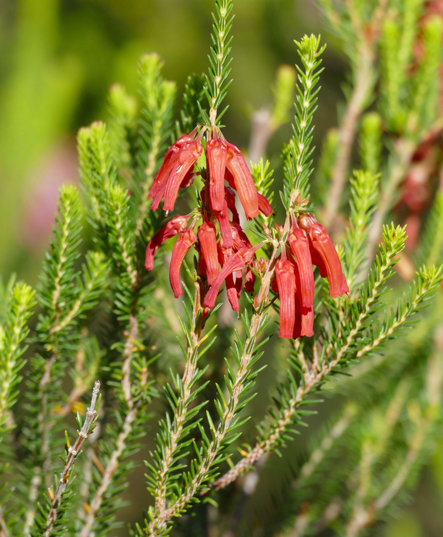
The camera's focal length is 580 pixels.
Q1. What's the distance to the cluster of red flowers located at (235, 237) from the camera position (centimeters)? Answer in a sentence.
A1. The cluster of red flowers located at (235, 237) is at a depth of 13.4 centimeters.

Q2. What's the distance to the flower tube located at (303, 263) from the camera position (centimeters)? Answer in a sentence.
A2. The flower tube located at (303, 263) is at a depth of 12.6 centimeters.

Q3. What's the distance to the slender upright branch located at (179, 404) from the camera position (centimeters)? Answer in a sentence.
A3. The slender upright branch located at (179, 404) is at a depth of 13.8 centimeters.

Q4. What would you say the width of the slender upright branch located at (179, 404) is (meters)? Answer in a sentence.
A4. Side to side, the width of the slender upright branch located at (179, 404) is about 0.003 meters.

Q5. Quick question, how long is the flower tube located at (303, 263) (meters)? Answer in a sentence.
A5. In real life, the flower tube located at (303, 263) is about 0.019 meters long.

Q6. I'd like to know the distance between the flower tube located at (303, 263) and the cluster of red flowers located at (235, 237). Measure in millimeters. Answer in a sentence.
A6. The vector from the flower tube located at (303, 263) to the cluster of red flowers located at (235, 237) has a length of 18 millimeters.

